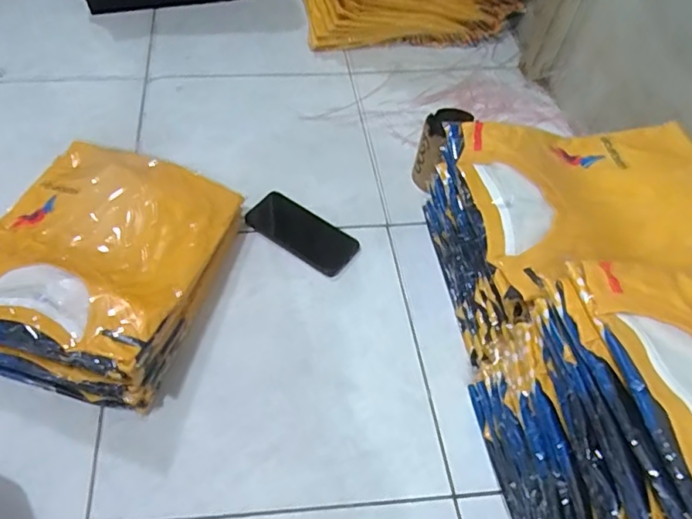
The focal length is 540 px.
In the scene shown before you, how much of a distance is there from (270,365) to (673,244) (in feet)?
1.650

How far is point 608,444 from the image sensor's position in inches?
17.09

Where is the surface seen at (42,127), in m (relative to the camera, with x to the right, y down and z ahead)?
(-0.568, -0.247, 0.975)

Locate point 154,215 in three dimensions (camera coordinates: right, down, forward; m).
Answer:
(-0.256, -0.058, 0.707)

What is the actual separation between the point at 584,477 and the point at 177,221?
1.757 feet

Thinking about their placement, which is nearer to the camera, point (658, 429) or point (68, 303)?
point (658, 429)

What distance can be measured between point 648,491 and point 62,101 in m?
1.074

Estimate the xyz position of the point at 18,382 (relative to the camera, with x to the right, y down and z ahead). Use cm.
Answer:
(-39.2, 14.7, 61.9)

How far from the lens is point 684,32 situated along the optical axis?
0.821 m

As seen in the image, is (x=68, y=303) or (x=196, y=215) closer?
(x=68, y=303)

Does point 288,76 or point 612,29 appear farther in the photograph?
point 288,76

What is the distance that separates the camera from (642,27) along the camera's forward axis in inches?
34.89

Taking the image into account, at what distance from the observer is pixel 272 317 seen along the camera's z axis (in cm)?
74.1

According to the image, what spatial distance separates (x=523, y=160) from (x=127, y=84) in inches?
30.54

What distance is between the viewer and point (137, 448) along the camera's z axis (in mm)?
613

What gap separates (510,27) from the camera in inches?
47.60

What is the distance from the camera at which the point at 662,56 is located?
85.8cm

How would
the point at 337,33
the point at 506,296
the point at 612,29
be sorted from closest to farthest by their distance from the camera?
the point at 506,296
the point at 612,29
the point at 337,33

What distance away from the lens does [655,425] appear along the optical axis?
405 mm

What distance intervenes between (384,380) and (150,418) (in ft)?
0.968

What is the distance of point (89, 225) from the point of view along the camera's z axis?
68.9cm

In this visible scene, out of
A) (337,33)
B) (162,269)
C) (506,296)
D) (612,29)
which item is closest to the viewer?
(506,296)

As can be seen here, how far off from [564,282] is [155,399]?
468 millimetres
